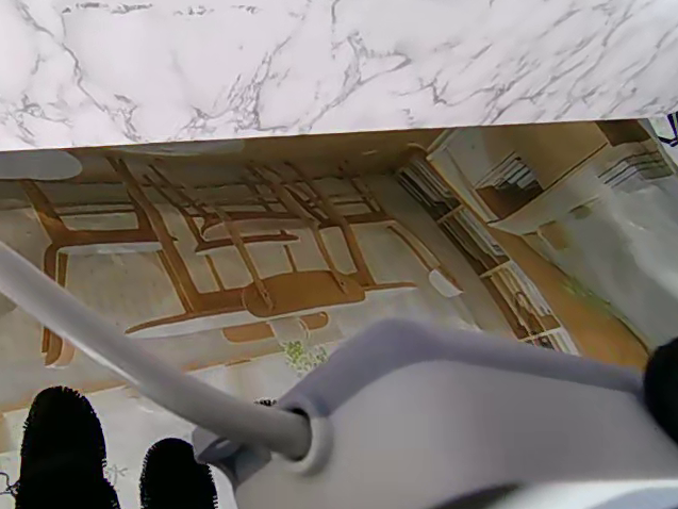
Assess if the spot at pixel column 234, row 75 is at a larger distance from the camera than the spot at pixel column 659, row 19. (yes/no) Answer: no
checking depth order, the spot at pixel column 86, row 276 or the spot at pixel column 50, row 141 nearer the camera? Answer: the spot at pixel column 50, row 141
Say which is more distant from the camera: the spot at pixel column 217, row 321 or the spot at pixel column 383, row 50. Answer: the spot at pixel column 217, row 321
Depth estimate for the spot at pixel column 524, row 81, please. Answer: 60.4 centimeters
In the actual world, the spot at pixel column 86, row 276 is how far from the spot at pixel column 217, row 321? Answer: 16.1 centimeters
Distance, the spot at pixel column 50, row 141 to the spot at pixel column 524, row 81? Answer: 43.5 centimeters
